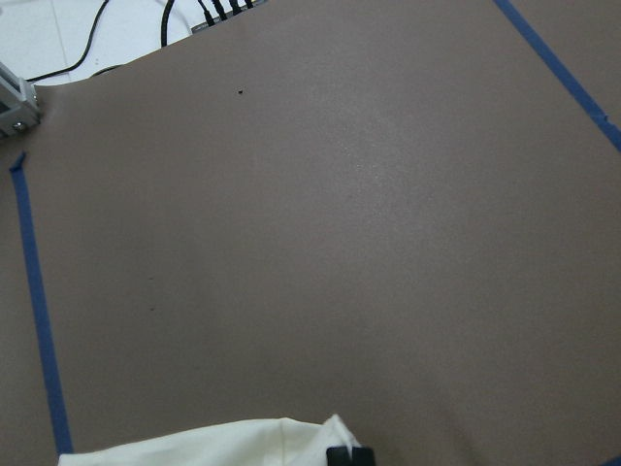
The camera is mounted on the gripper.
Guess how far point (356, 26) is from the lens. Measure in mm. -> It's roughly 361 mm from the lens.
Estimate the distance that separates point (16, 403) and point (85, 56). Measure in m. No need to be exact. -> About 0.42 m.
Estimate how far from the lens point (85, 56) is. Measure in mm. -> Close to 538 mm.
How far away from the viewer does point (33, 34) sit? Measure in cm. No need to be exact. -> 57 cm, roughly.
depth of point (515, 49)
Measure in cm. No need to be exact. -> 33 cm.
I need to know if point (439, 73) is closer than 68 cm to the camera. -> Yes.
